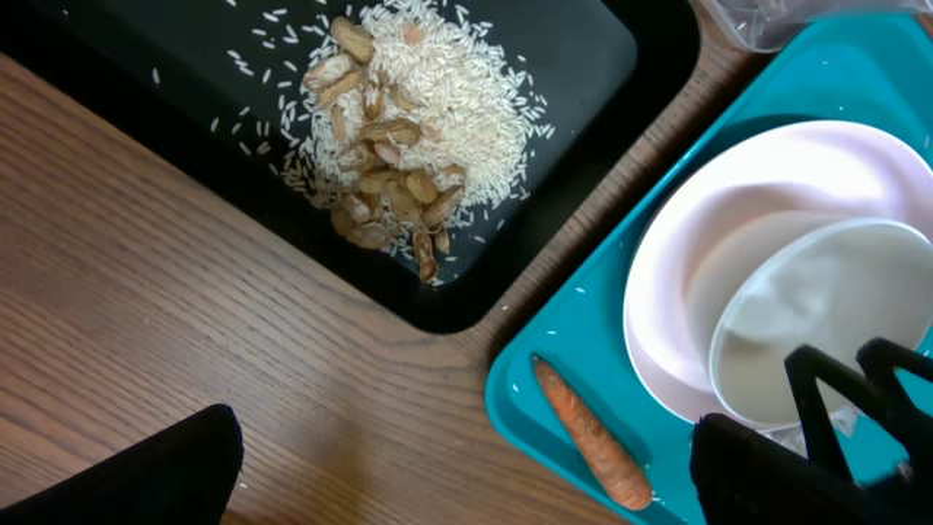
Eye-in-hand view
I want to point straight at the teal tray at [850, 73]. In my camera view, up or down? up
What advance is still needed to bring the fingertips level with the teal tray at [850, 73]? 7.6 inches
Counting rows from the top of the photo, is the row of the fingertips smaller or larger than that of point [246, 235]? larger
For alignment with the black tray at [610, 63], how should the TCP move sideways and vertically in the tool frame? right by 2.8 inches / up by 2.3 inches
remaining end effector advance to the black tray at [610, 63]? 7.2 inches
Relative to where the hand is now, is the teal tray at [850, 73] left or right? right
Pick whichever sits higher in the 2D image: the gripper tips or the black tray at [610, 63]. the black tray at [610, 63]
